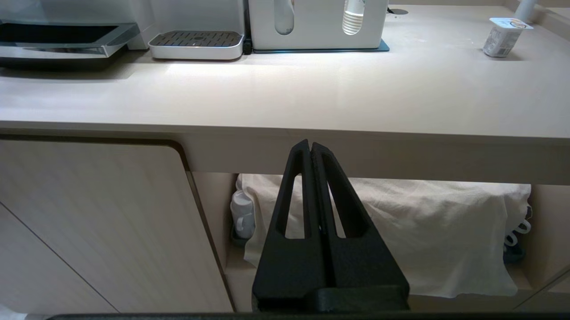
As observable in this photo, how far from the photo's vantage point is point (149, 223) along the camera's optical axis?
1.944 ft

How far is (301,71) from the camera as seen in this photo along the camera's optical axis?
549 millimetres

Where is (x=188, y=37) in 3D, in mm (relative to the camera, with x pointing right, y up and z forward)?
(-208, 270, 613)

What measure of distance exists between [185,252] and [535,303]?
3.074 feet

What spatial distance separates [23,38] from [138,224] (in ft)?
1.339

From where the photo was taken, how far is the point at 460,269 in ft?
2.396

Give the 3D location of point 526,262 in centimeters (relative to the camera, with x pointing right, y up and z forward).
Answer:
(63.7, -26.3, 76.0)

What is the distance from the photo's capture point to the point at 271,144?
0.435 m

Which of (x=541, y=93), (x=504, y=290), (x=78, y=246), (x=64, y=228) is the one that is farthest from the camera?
(x=504, y=290)

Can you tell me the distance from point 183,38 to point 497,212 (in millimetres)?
819

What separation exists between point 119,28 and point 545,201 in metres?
1.038

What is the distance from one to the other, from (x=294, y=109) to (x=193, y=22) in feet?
1.157

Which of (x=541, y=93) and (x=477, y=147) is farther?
(x=541, y=93)

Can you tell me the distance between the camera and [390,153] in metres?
0.435

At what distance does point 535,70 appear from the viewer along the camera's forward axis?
554 millimetres

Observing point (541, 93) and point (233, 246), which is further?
point (233, 246)

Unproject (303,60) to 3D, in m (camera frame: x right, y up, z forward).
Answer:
(0.037, 0.212, 0.591)

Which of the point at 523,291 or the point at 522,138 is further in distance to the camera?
the point at 523,291

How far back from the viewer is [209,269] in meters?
0.712

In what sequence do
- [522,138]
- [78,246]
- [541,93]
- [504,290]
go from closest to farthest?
[522,138] → [541,93] → [78,246] → [504,290]

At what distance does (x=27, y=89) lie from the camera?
0.506m

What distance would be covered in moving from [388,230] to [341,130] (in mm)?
427

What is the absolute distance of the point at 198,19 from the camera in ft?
2.033
